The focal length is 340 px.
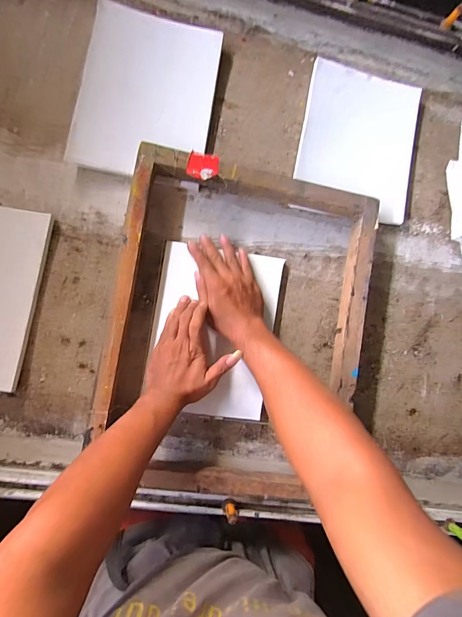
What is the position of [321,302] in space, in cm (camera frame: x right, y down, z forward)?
(15.9, -1.1, 59.1)

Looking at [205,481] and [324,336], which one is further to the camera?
[324,336]

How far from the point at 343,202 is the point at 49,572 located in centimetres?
58.1

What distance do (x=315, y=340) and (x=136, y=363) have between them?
30.3 cm

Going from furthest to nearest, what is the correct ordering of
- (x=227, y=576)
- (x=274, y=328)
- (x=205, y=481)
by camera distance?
(x=274, y=328) → (x=205, y=481) → (x=227, y=576)

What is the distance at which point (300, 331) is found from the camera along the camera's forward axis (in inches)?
22.91

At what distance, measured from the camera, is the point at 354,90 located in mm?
602

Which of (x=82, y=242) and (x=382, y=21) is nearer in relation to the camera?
(x=82, y=242)

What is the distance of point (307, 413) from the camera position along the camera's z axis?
367mm

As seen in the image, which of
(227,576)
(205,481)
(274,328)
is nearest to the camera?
(227,576)

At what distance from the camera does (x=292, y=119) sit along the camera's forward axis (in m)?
0.59

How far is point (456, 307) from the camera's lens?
2.042 ft

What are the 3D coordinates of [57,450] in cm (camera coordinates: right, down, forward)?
(-26.4, 21.5, 51.1)

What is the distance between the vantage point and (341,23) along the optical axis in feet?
1.94

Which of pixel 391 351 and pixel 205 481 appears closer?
pixel 205 481

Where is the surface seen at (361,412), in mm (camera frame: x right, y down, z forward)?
(229, 181, 588)

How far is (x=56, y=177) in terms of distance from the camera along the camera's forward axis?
20.79 inches

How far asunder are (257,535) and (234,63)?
31.79 inches

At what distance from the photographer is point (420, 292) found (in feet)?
2.01

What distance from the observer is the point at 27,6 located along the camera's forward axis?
20.88 inches

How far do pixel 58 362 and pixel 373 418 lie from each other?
1.741 ft

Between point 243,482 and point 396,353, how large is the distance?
1.125ft

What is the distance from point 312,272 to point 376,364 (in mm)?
199
